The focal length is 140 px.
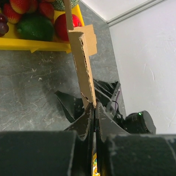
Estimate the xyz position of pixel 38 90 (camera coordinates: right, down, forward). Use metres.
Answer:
(-0.114, 0.006, 0.342)

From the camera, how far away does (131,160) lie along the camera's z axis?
3.0cm

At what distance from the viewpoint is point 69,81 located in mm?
437

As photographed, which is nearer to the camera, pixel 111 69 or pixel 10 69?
pixel 10 69

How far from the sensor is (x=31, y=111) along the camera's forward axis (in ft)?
1.036

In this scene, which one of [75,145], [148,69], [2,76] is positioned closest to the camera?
[75,145]

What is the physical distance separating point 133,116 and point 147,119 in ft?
0.105

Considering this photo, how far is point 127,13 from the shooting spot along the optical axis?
0.766 m

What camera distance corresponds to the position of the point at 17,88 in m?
0.302

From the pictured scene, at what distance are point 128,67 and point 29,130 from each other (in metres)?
0.620

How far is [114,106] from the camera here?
320 mm

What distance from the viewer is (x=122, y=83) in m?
0.801

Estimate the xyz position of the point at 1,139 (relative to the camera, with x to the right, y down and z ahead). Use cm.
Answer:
(-2.1, 1.2, 3.5)

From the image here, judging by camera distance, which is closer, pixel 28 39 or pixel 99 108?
pixel 99 108

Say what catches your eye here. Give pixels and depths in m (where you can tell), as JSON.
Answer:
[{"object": "cardboard", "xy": [84, 62]}, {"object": "green fruit", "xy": [36, 27], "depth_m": 0.302}]

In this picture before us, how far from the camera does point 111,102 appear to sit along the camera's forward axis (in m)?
0.303

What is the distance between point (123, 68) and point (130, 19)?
271 mm

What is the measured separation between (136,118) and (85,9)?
0.518m
